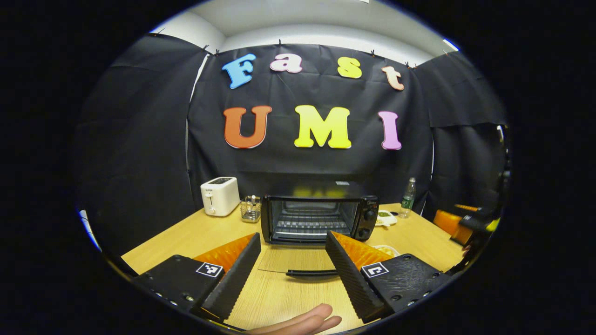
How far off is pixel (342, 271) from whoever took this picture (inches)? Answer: 3.4 in
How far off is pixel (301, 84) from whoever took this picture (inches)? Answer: 29.2 in
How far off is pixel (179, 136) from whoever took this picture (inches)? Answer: 27.2 in
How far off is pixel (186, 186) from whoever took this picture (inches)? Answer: 30.5 in
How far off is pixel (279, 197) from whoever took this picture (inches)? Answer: 14.3 in
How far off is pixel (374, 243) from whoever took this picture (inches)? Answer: 14.8 in
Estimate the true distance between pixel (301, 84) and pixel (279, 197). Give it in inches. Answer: 29.8 in
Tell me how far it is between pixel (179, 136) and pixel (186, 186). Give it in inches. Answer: 14.7 in
